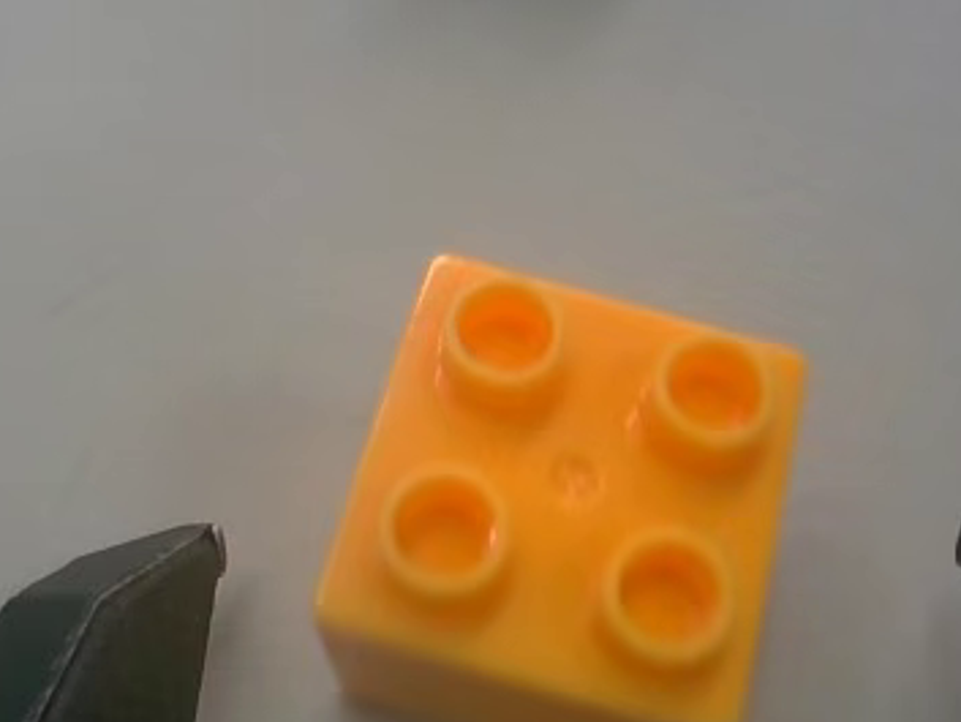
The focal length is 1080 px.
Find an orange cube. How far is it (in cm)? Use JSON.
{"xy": [551, 562], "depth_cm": 8.6}
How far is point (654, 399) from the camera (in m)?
0.088
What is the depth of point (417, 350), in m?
0.093
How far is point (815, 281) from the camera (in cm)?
12.5
